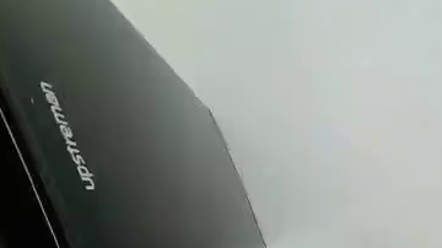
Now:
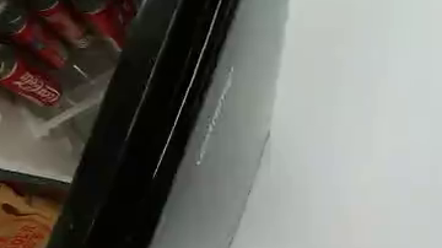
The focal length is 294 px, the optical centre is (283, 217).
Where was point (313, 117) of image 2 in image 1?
[248, 76]
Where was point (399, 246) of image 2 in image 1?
[386, 170]
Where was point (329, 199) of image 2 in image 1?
[297, 153]
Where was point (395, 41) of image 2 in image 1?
out of view
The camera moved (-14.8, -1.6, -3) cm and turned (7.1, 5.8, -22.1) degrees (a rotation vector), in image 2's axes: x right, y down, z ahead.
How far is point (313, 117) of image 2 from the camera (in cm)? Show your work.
Same point in image 1: (248, 76)
Lens distortion: small
With the camera's turn undone = (248, 76) rotated by (-7.1, -5.8, 22.1) degrees = (268, 109)
Disparity in x = 268 - 313 = -45 px
Pixels from centre = 268 - 283 = -15 px
Depth = (focal length × move right - pixels from centre × move ahead) / disparity = (294 × (-14.8) - (-15) × (-3)) / (-45) = (-4351.2 - 45) / (-45) = -4396.2 / (-45) = 97.7 cm
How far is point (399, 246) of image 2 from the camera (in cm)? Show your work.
Same point in image 1: (386, 170)
Lens distortion: small
With the camera's turn undone = (386, 170) rotated by (-7.1, -5.8, 22.1) degrees = (357, 242)
Disparity in x = 357 - 399 = -42 px
Pixels from centre = 357 - 283 = 74 px
Depth = (focal length × move right - pixels from centre × move ahead) / disparity = (294 × (-14.8) - 74 × (-3)) / (-42) = (-4351.2 - (-222)) / (-42) = -4129.2 / (-42) = 98.3 cm
